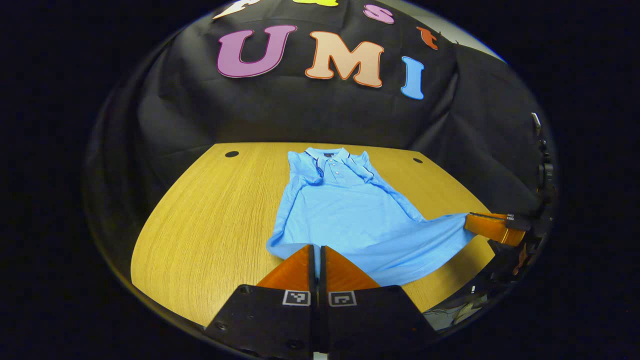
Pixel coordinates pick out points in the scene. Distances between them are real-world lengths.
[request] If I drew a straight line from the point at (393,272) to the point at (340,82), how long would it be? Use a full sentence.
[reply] Measured in 3D, the distance from the point at (393,272) to the point at (340,82) is 67.4 centimeters.
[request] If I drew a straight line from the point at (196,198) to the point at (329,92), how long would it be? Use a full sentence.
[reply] Measured in 3D, the distance from the point at (196,198) to the point at (329,92) is 59.9 centimeters.
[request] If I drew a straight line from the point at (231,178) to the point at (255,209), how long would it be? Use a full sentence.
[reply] Measured in 3D, the distance from the point at (231,178) to the point at (255,209) is 15.6 centimeters.
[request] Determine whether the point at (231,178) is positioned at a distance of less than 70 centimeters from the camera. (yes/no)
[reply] yes
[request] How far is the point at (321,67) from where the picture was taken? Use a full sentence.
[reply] The point at (321,67) sits 44.8 centimeters from the camera.
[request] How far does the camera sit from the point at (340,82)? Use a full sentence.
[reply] The camera's distance to the point at (340,82) comes out to 50.3 centimeters.
